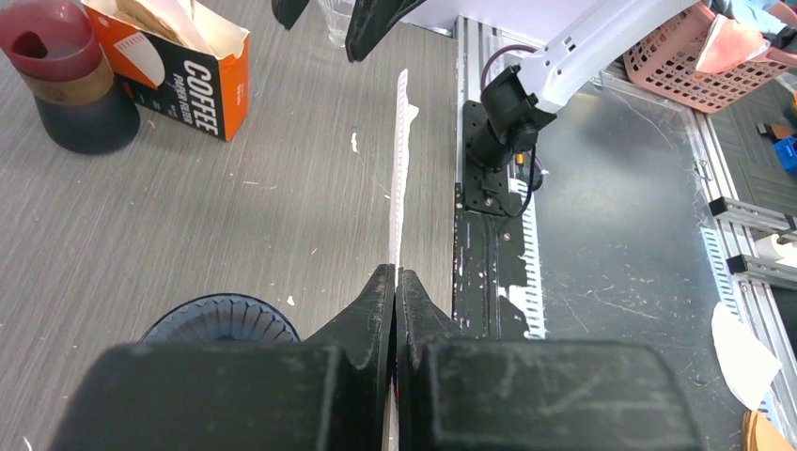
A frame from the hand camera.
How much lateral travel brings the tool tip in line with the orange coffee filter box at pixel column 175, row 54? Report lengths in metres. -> Something like 0.218m left.
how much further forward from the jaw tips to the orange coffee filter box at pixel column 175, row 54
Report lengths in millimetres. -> 305mm along the approach axis.
